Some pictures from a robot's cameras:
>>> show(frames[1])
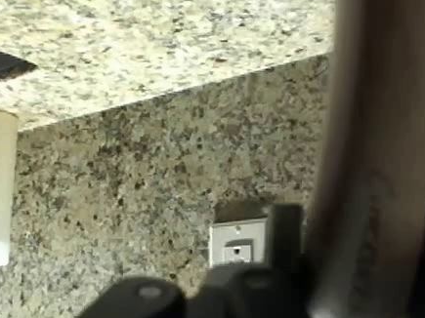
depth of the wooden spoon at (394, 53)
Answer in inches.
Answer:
About 5.1 inches.
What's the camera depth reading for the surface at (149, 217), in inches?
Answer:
About 29.7 inches.
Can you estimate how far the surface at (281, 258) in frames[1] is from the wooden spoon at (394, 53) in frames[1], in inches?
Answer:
About 1.8 inches.
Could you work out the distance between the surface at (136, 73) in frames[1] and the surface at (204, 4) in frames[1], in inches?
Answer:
About 6.6 inches.
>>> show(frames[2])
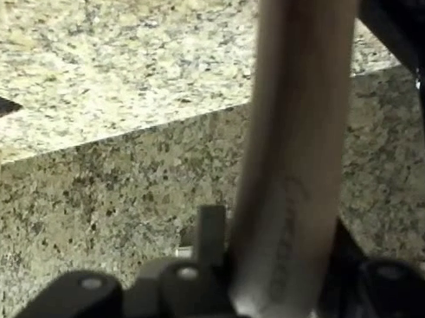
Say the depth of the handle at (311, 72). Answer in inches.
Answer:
About 5.3 inches.
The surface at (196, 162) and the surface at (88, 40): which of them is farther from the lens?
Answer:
The surface at (196, 162).
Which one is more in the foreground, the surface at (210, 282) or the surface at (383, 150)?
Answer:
The surface at (210, 282).
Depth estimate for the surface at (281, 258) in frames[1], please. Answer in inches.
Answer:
About 5.6 inches.
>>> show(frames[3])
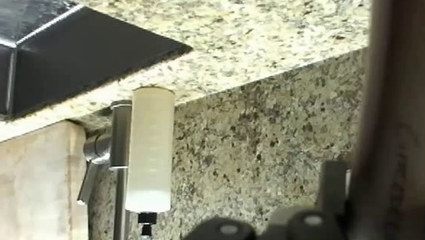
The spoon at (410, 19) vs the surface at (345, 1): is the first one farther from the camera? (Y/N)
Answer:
N.
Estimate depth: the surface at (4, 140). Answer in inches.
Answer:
About 47.3 inches.
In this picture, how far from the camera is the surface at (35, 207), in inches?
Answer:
About 42.1 inches.
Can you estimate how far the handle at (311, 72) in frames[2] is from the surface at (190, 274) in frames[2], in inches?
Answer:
About 1.9 inches.
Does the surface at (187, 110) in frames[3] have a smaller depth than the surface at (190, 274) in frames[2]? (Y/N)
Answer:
N.
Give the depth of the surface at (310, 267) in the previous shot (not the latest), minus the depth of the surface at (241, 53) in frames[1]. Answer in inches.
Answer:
-20.4 inches.
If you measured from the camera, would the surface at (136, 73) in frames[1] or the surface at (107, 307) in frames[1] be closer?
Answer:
The surface at (107, 307) in frames[1].
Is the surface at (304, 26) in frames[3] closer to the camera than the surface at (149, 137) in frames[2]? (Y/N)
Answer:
Y.
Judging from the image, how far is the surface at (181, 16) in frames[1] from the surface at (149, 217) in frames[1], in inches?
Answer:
About 9.7 inches.
